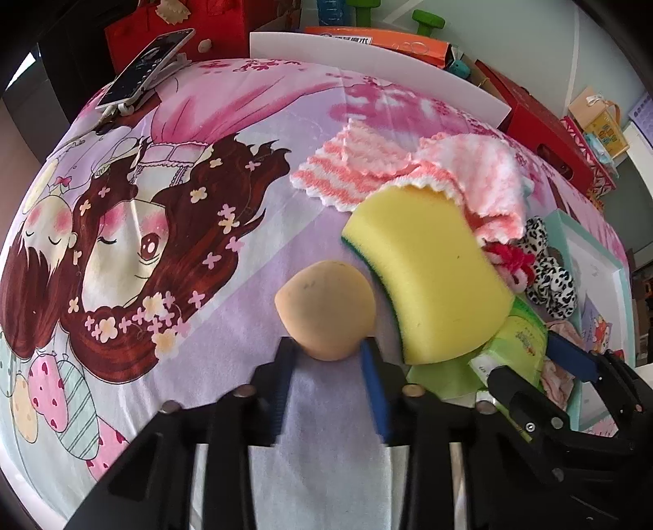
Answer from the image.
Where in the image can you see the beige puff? [325, 309]
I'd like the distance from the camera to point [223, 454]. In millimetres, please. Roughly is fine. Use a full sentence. Measured from the camera, point [223, 454] is 50 mm away.
